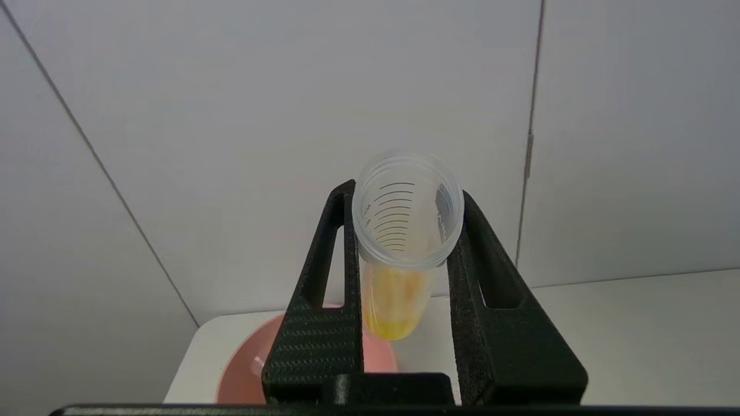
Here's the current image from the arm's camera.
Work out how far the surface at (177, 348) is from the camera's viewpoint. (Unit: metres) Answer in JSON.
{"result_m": 0.506}
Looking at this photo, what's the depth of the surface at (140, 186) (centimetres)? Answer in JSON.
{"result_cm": 36.0}
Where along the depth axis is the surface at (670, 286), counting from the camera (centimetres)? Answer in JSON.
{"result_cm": 40.4}
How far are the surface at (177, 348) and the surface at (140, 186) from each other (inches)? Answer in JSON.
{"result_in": 10.3}
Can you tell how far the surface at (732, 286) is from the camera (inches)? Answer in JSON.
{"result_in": 15.4}
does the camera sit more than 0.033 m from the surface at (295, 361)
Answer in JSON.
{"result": true}
